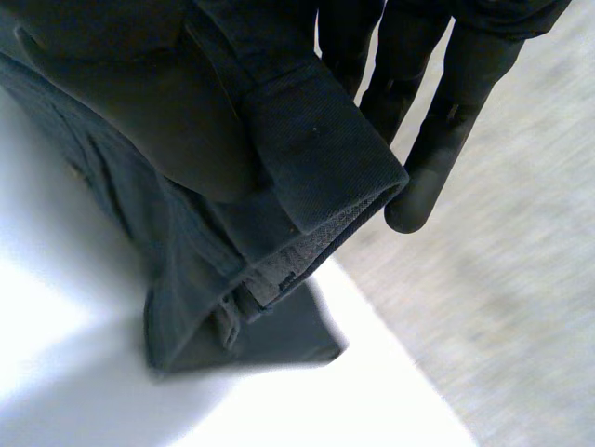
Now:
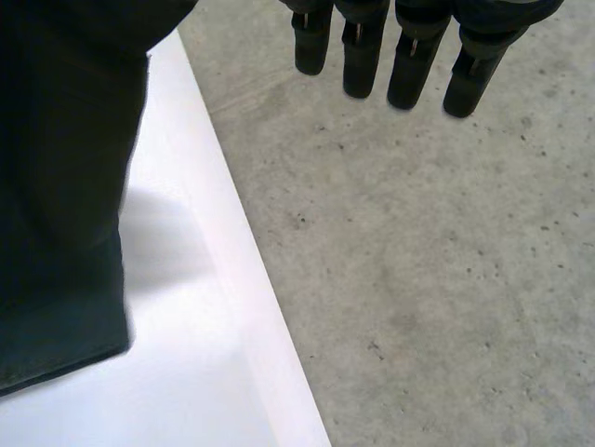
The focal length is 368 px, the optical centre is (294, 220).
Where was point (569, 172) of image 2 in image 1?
out of view
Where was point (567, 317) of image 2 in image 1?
out of view
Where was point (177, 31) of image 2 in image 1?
hidden
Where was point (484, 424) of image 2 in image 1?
out of view
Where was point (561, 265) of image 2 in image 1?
out of view
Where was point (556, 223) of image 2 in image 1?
out of view
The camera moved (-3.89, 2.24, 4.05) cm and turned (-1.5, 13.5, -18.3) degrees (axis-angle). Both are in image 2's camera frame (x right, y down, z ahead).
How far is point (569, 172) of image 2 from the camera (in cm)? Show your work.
Same point in image 1: out of view, so can't triangulate
Depth ≈ 46.5 cm
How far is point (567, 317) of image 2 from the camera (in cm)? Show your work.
Same point in image 1: out of view, so can't triangulate
Depth ≈ 45.9 cm
